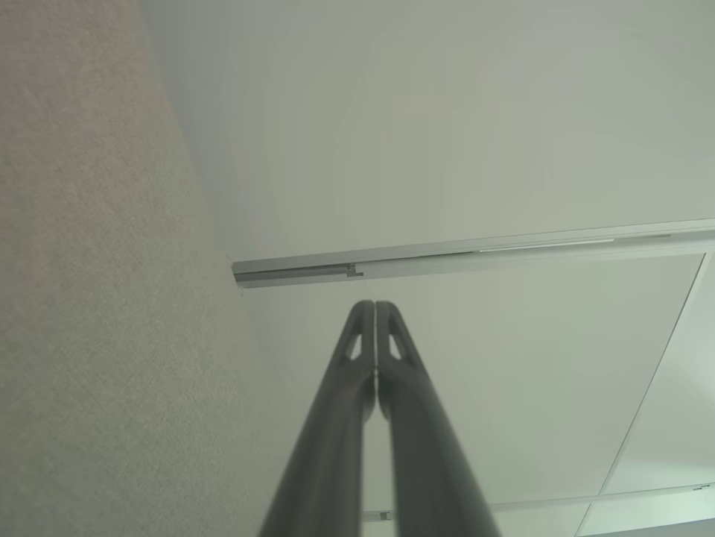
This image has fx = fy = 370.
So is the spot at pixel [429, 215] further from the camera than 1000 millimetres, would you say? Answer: Nope
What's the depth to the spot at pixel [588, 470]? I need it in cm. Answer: 110.6 centimetres
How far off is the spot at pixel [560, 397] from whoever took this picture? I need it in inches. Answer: 36.6 inches
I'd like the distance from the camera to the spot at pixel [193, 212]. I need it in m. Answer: 0.354 metres
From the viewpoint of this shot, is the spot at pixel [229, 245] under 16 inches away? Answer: Nope
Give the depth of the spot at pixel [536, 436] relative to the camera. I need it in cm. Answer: 100.9 centimetres
